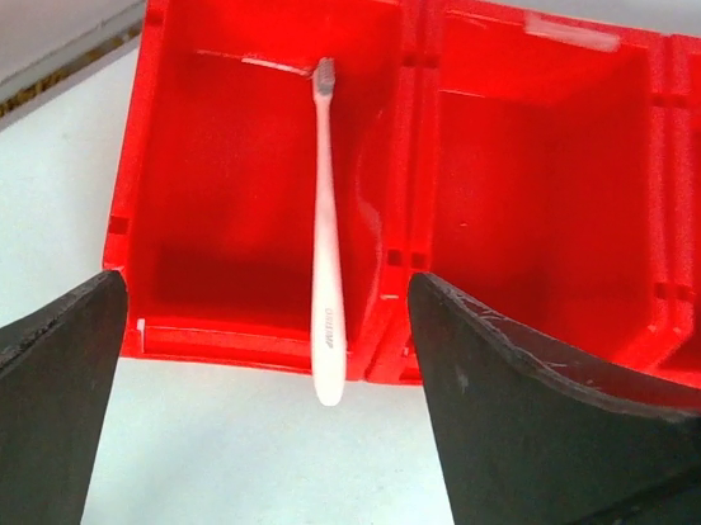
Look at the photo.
Right now, the red bin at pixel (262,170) is 16.1 centimetres from the gripper tips.
Projected onto the approach axis, the distance from the fingertips to the white toothbrush comes to 8.1 centimetres.
The left/right gap between the gripper fingers and the white toothbrush measures 2.8 centimetres to the right.
